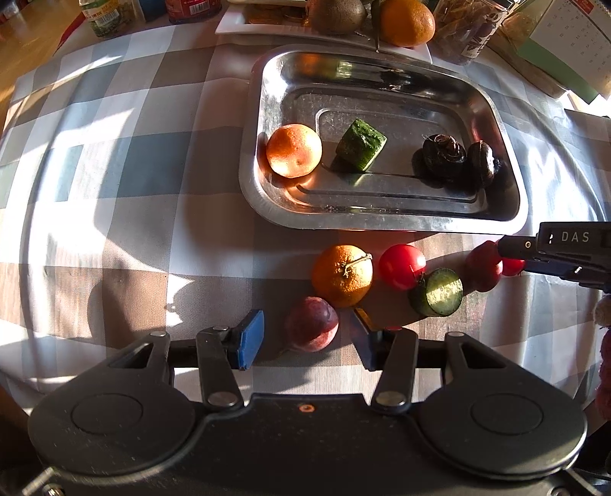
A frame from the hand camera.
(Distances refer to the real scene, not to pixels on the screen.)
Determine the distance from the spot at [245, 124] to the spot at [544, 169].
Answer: About 14.2 inches
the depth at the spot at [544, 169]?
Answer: About 10.4 inches
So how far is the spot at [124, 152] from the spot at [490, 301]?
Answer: About 14.3 inches
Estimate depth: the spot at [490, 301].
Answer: About 8.6 inches
